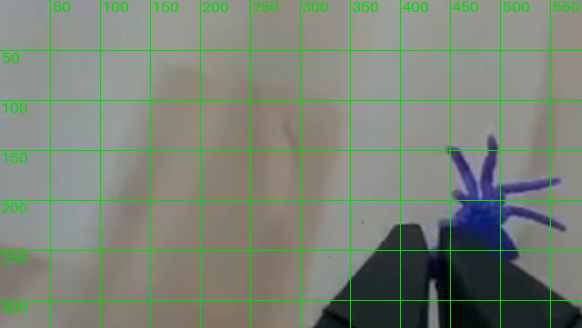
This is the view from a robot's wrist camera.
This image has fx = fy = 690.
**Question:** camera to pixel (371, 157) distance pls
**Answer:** Approximately 15.3 centimeters.

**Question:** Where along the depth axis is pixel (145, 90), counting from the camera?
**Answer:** Approximately 15.8 centimeters.

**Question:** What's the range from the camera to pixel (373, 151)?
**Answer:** Approximately 15.3 centimeters.

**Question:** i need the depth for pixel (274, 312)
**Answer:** Approximately 14.2 centimeters.

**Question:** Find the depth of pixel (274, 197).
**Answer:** Approximately 15.0 centimeters.

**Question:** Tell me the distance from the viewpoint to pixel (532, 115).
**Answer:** Approximately 15.6 centimeters.

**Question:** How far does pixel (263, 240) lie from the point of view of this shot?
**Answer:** Approximately 14.7 centimeters.

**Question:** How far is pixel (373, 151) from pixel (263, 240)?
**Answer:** Approximately 3.1 centimeters.

